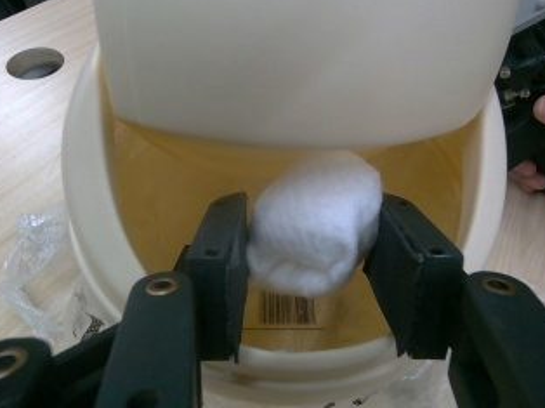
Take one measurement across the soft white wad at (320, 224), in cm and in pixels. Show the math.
Real span ≈ 3.1 cm
Edge pixels: (252, 215), (376, 233)
Span in pixels = √((376 − 252)² + (233 − 215)²) = 125 px
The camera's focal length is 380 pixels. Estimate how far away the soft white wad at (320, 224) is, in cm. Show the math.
Distance from the camera = focal length × real span / span in pixels = 380 × 3.1 / 125 = 9.4 cm
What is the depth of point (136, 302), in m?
0.065
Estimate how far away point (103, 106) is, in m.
0.089
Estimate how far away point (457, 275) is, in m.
0.074
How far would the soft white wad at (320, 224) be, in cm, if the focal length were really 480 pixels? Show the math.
Distance from the camera = focal length × real span / span in pixels = 480 × 3.1 / 125 = 11.9 cm
